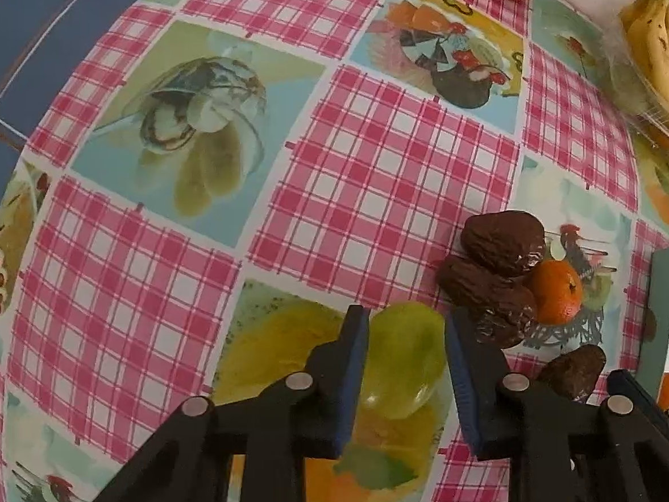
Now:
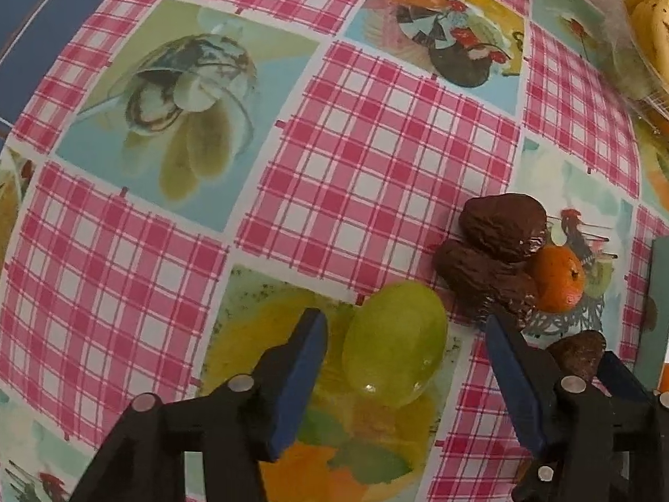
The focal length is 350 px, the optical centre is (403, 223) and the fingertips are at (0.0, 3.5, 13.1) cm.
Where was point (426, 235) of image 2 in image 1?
[429, 252]
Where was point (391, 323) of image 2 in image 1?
[393, 335]
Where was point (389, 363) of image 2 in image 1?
[391, 374]
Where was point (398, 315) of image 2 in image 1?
[400, 327]
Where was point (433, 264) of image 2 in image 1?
[436, 279]
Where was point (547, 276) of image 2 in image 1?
[545, 290]
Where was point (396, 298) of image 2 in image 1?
[398, 311]
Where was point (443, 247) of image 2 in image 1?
[445, 262]
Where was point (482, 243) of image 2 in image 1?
[483, 259]
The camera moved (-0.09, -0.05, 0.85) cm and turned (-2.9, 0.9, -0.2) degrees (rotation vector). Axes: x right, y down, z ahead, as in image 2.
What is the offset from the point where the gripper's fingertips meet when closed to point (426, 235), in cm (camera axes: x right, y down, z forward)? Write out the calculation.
In image 1: (429, 252)
Lens distortion: small
Corrected for the turn = (429, 252) rotated by (2.9, -0.9, 0.2) degrees = (423, 234)
Parallax in x = 423 − 426 = -3 px, too small to triangulate
Depth ≈ 17.0 cm
Right of the camera = (x − centre x) × depth / focal length = (426 − 403) × 17.0 / 350 = 1.1 cm
Down from the camera = (y − centre y) × depth / focal length = (235 − 223) × 17.0 / 350 = 0.6 cm
From the fingertips = (right, down, depth) − fingertips = (1.1, 0.6, 17.0) − (0.0, 3.5, 13.1) = (1.1, -2.9, 3.9) cm
Is that point where the fingertips would close? no
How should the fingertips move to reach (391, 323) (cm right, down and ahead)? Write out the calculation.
In image 1: (393, 335)
Lens distortion: small
Corrected for the turn = (393, 335) rotated by (2.9, -0.9, 0.2) degrees = (387, 316)
Parallax in y = 316 − 323 = -7 px, too small to triangulate
Depth ≈ 12.2 cm
Right of the camera = (x − centre x) × depth / focal length = (391 − 403) × 12.2 / 350 = -0.4 cm
Down from the camera = (y − centre y) × depth / focal length = (323 − 223) × 12.2 / 350 = 3.5 cm
From the fingertips = (right, down, depth) − fingertips = (-0.4, 3.5, 12.2) − (0.0, 3.5, 13.1) = (-0.4, 0.0, -0.9) cm
Is that point where the fingertips would close? yes
